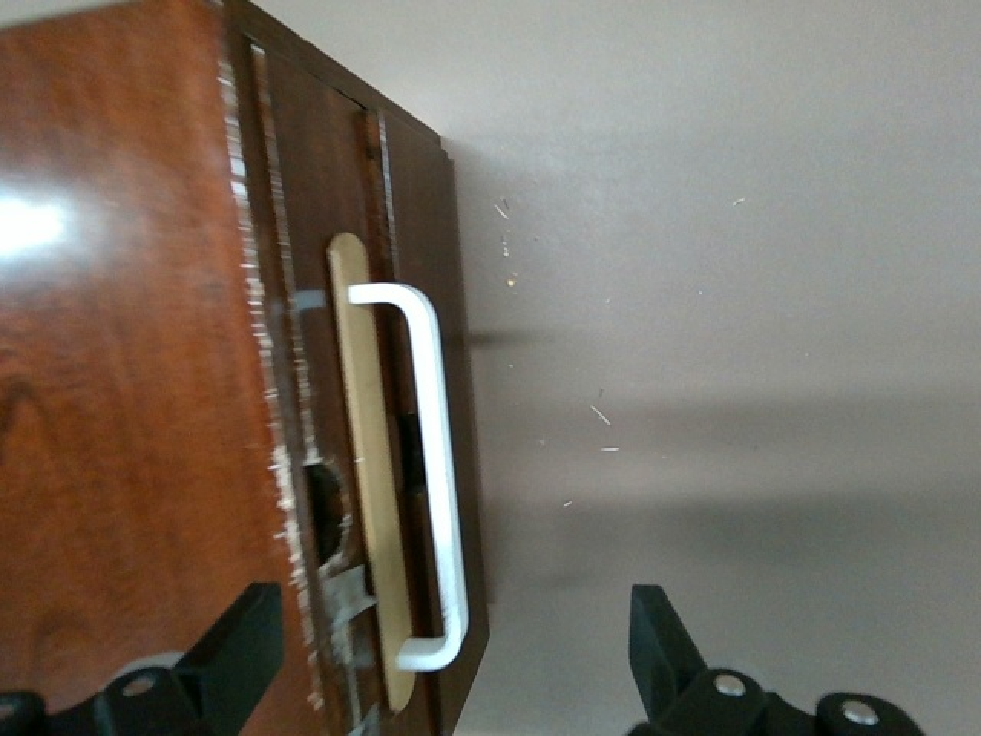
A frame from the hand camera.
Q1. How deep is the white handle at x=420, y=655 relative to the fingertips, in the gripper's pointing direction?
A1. 82 mm.

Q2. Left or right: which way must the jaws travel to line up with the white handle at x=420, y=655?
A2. Left.

